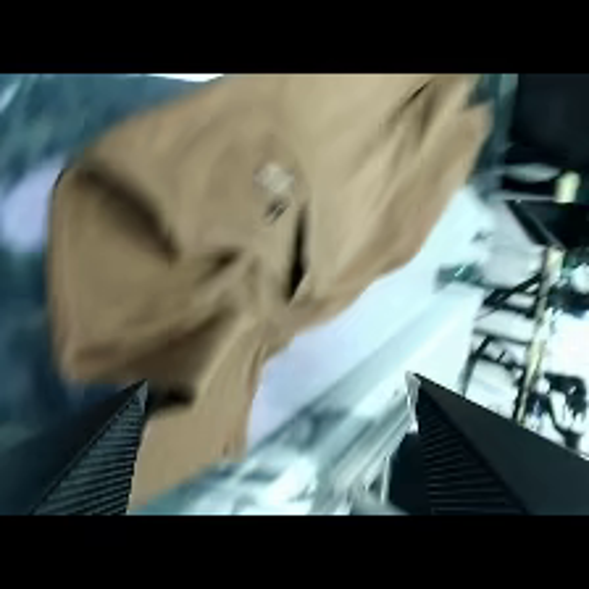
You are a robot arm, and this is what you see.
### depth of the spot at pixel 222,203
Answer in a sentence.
The distance from the camera to the spot at pixel 222,203 is 383 millimetres.

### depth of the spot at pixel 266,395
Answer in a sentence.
The distance from the camera to the spot at pixel 266,395 is 516 millimetres.

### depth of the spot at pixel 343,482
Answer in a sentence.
The distance from the camera to the spot at pixel 343,482 is 712 millimetres.

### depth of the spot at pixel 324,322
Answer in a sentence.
The distance from the camera to the spot at pixel 324,322 is 587 millimetres.

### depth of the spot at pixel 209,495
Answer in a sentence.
The distance from the camera to the spot at pixel 209,495 is 458 millimetres.

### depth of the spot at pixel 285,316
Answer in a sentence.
The distance from the camera to the spot at pixel 285,316 is 502 millimetres.

